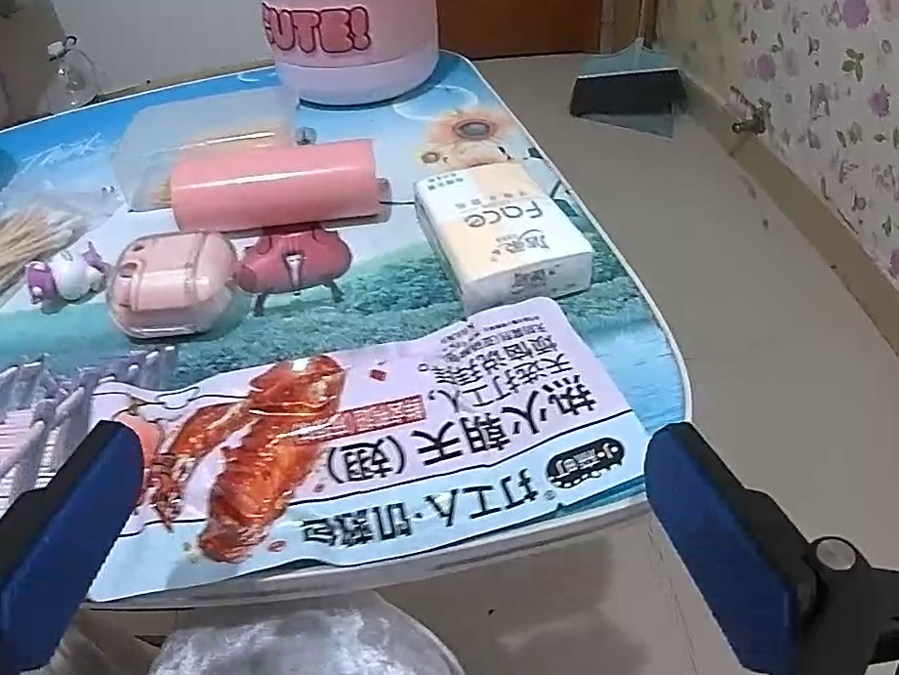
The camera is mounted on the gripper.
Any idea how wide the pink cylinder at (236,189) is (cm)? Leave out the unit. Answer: 3
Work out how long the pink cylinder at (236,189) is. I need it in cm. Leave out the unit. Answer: 9
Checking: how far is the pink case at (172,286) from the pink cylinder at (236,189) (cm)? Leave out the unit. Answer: 6
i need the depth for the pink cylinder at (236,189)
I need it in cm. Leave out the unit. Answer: 24
